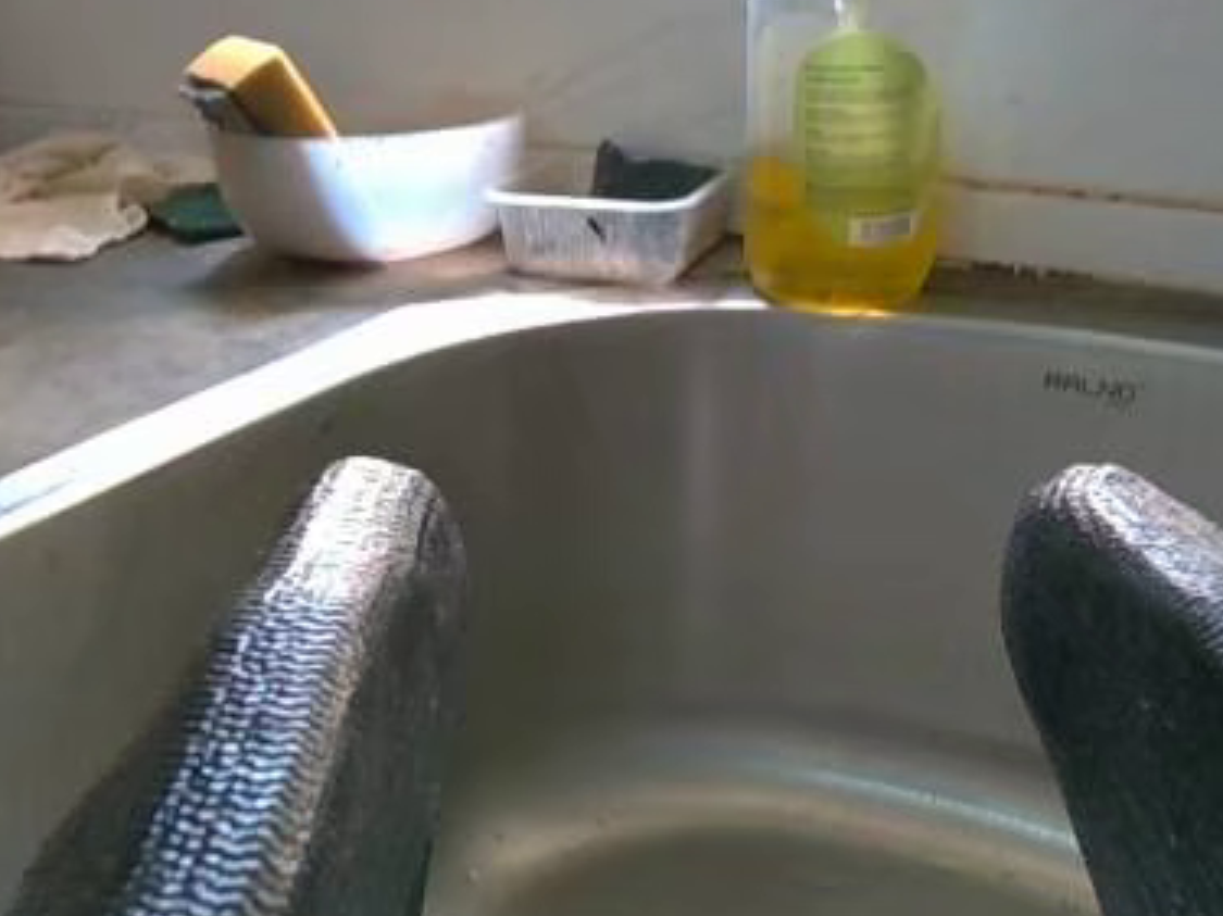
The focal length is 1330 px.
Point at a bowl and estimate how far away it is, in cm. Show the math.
Location: (344, 197)
Edge pixels: (226, 201), (490, 186)
Size in the image = sqrt((490 - 226)^2 + (201 - 186)^2) = 264 px
True size: about 10.6 cm
Distance from the camera = focal length * true size / size in the image = 1330 * 10.6 / 264 = 53.4 cm
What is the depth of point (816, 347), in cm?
46.3
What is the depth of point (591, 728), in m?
0.487
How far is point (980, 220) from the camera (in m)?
0.488
